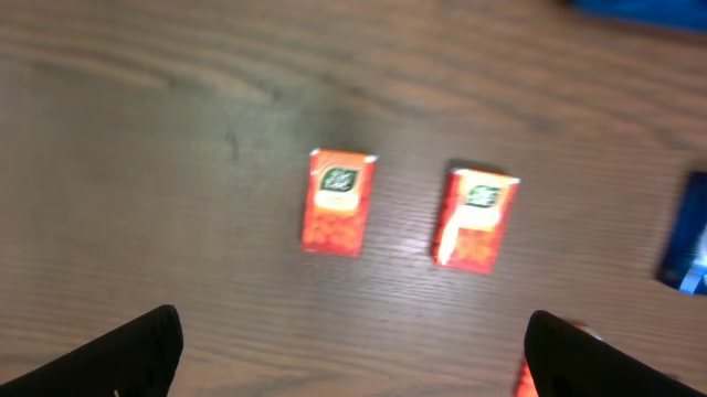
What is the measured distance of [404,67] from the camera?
219 millimetres

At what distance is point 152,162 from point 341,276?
0.142m

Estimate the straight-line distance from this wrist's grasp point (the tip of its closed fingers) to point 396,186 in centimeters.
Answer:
14.5

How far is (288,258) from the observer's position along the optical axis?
23.7cm

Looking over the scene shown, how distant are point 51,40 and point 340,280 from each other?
231 millimetres

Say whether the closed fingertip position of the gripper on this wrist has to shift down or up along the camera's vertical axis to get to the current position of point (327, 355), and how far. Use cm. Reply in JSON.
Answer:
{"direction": "down", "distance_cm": 7.4}

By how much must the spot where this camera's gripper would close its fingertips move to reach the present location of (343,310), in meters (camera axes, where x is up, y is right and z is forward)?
(-0.040, -0.002, 0.148)

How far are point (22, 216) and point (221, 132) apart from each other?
142 mm

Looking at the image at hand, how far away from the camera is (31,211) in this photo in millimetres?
229

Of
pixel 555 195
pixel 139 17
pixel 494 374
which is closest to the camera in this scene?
pixel 139 17

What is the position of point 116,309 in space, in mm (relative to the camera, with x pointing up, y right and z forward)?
(-75, -156, 241)

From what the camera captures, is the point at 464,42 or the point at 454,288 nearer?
the point at 464,42

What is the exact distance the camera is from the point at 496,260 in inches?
9.49

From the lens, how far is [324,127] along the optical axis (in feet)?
0.735

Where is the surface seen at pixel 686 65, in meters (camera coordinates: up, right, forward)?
(0.084, 0.213, 0.223)

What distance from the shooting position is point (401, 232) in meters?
0.236

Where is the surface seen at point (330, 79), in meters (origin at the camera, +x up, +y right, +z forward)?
(0.073, -0.009, 0.220)

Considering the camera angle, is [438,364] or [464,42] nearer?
[464,42]

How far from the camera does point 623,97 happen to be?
0.738ft

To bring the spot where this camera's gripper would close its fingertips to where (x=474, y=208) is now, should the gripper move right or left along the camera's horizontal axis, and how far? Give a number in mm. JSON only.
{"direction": "right", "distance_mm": 80}

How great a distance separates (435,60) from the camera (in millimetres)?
219

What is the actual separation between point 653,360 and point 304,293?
25.6 cm

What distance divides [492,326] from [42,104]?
326 mm

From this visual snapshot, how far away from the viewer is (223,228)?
233 mm

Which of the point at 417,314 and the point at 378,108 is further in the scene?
the point at 417,314

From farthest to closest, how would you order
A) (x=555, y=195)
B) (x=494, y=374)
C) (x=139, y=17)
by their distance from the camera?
1. (x=494, y=374)
2. (x=555, y=195)
3. (x=139, y=17)

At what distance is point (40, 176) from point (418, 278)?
0.831ft
